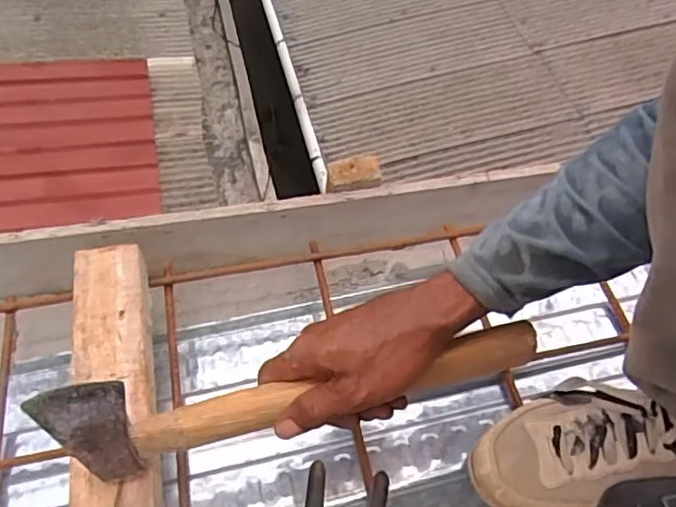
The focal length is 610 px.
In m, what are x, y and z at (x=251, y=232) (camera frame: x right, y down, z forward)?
(-0.092, -0.022, 0.645)

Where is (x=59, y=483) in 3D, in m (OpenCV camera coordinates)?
(-0.234, 0.194, 0.512)

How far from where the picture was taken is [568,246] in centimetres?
39.3

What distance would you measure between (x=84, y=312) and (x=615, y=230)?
428mm

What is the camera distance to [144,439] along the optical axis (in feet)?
1.372

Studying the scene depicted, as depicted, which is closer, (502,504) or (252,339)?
(502,504)

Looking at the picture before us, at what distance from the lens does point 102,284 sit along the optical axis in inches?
21.67

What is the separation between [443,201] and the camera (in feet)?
2.183

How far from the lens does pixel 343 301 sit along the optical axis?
0.673 m

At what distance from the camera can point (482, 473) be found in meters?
0.481

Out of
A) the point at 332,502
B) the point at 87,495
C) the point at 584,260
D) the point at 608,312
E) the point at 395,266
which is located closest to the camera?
the point at 584,260

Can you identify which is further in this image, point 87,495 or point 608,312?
point 608,312

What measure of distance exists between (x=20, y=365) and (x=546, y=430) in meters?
0.509

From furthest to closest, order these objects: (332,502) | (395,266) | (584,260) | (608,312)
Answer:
(395,266), (608,312), (332,502), (584,260)

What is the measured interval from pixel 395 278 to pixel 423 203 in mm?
96

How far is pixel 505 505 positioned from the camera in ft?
1.541

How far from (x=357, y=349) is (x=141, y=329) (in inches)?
8.79

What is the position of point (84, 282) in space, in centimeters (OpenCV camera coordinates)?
(-22.9, 2.6, 55.0)

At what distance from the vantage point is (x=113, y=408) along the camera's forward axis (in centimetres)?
38.3

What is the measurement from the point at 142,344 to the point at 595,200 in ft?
1.223

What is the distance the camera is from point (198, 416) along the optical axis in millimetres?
421

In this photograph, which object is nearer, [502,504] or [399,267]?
[502,504]

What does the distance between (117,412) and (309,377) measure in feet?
0.416
